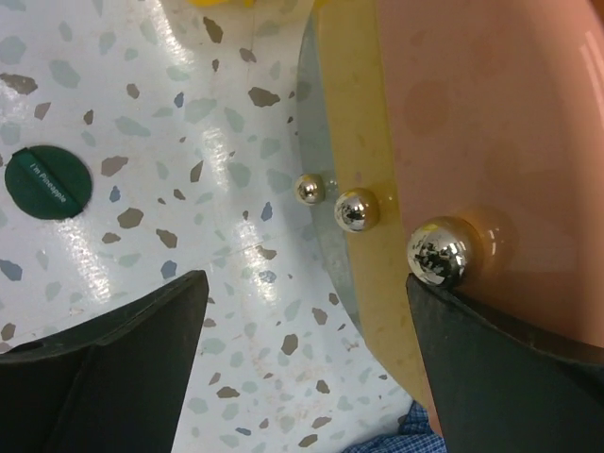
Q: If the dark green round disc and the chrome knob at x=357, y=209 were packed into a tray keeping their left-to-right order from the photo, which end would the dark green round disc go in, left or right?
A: left
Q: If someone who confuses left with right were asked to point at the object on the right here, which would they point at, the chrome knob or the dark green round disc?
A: the dark green round disc
